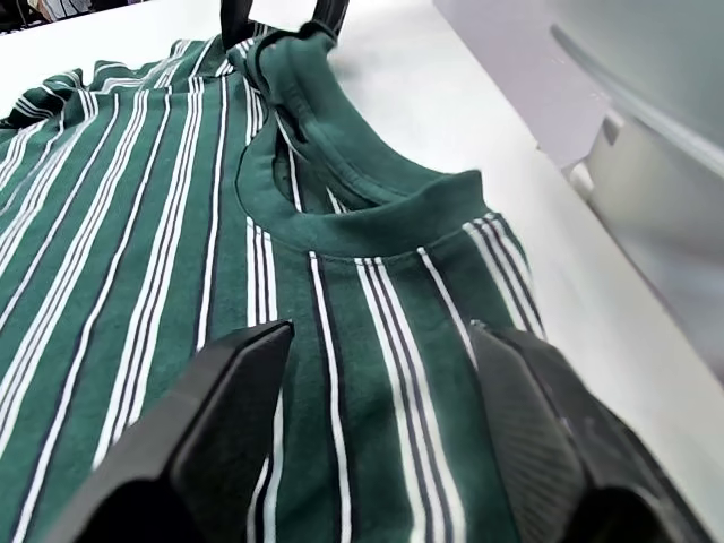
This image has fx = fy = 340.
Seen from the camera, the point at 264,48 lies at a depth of 20 centimeters.
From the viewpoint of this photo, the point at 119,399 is 11 centimeters away.
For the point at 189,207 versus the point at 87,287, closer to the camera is the point at 87,287.
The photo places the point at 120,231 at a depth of 16 centimeters.
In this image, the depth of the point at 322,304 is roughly 12 centimeters.
